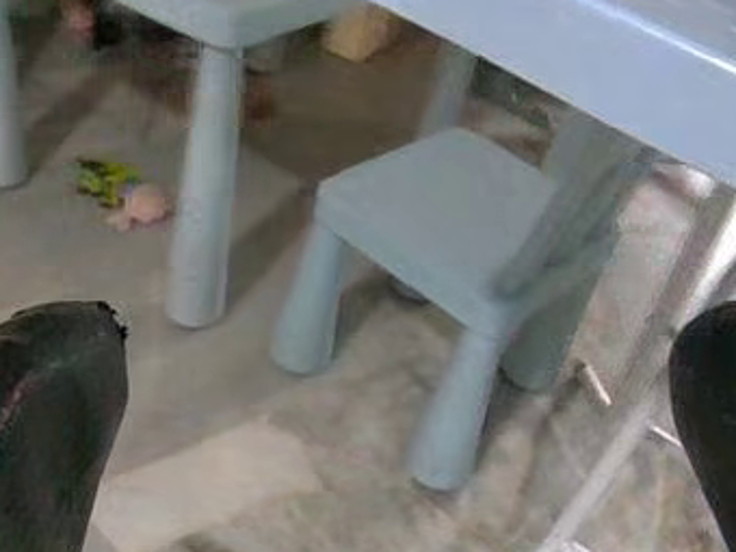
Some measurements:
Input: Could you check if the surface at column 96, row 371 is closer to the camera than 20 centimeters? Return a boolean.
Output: True
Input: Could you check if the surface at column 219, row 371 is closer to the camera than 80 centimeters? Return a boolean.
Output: False
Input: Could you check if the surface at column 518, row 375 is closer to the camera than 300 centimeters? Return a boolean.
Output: True
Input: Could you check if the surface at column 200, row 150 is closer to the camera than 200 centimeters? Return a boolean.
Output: True
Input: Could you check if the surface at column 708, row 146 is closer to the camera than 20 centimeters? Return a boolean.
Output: False
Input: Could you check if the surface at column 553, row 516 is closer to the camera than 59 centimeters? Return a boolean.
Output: False
